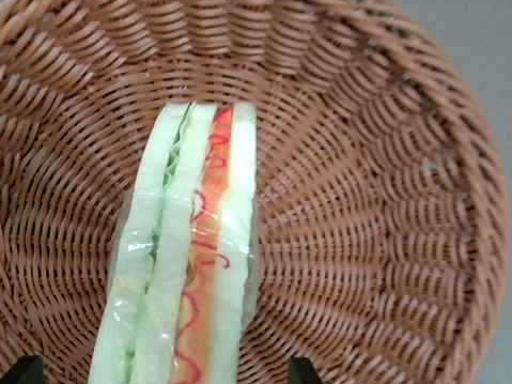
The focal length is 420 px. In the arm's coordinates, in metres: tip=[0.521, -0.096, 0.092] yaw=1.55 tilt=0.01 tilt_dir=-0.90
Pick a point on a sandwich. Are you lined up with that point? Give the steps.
Sandwich: pixel (175, 291)
Going straight down, the gripper lands at: (168, 365)
Error right in the picture ≈ 0.004 m
Error up in the picture ≈ 0.034 m
Picture right, in the arm's axes = (cos(yaw), sin(yaw)) = (cos(1.55), sin(1.55)) = (0.021, 1.000)
Picture up, in the arm's axes = (-sin(yaw), cos(yaw)) = (-1.000, 0.021)
Move = error right × picture right + error up × picture up = 0.004 × (0.021, 1.000) + 0.034 × (-1.000, 0.021) = (-0.034, 0.005) m
New position = tip + move = (0.521, -0.096) + (-0.034, 0.005) = (0.487, -0.091) m
Distance to move = √((-0.034)² + 0.005²) = 0.034 m
Lined up (within 0.02 m)? 0.034 ≥ 0.02, so no
